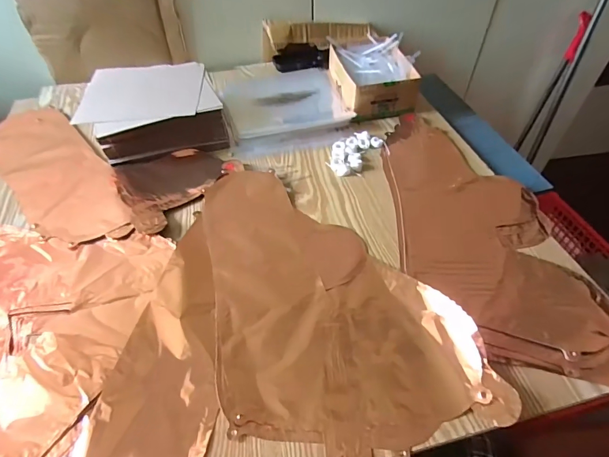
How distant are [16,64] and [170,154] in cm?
93.8

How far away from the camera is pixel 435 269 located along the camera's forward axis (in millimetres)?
468

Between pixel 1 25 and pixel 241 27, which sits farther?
pixel 1 25

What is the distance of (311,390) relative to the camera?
364 millimetres

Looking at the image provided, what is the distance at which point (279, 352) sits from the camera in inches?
15.44

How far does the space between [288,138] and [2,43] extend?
3.492ft

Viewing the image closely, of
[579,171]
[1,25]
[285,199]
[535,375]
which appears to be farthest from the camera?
[579,171]

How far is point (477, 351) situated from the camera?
36.6cm

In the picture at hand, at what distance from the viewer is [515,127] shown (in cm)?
119.5

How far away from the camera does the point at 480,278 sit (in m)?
0.46

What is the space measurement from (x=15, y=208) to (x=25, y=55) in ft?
3.03

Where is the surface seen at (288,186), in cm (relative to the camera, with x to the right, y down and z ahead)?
(-2.6, -6.7, 57.4)

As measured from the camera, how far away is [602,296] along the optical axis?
42.3cm

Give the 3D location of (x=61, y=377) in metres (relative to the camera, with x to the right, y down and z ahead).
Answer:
(-0.249, 0.153, 0.374)

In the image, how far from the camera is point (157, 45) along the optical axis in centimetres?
80.2

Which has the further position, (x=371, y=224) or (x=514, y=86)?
(x=514, y=86)

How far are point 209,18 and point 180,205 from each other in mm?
483

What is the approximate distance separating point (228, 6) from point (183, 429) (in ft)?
2.62

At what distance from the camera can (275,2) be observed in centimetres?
80.7

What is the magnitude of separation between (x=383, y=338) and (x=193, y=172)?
0.40 m

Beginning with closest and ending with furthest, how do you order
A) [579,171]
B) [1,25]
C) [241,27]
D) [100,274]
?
[100,274] < [241,27] < [1,25] < [579,171]

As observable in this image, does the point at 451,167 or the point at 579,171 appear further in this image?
the point at 579,171

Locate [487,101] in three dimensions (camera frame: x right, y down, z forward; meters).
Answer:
(0.558, -0.387, 1.115)
